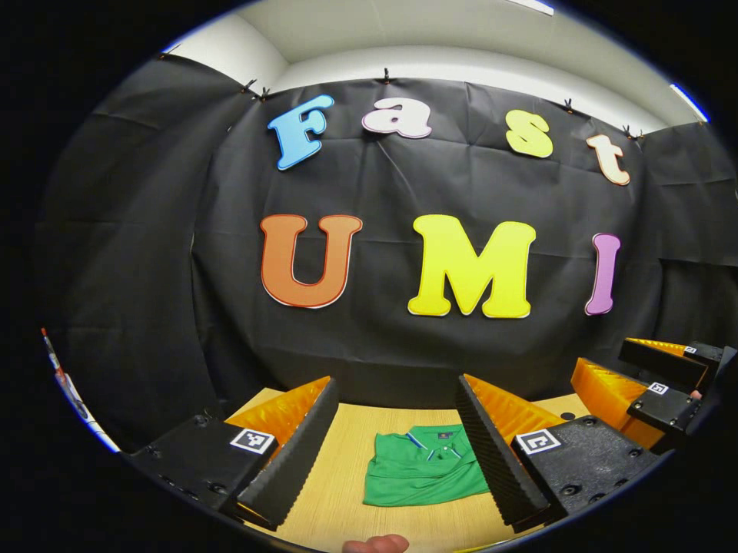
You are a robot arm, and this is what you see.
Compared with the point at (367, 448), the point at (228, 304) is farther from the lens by 9 in.
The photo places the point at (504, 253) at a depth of 23 in.
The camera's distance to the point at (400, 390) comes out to 24 in.
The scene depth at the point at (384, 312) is 25 in.
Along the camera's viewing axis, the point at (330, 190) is 26 in out.
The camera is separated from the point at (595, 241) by 20 in.
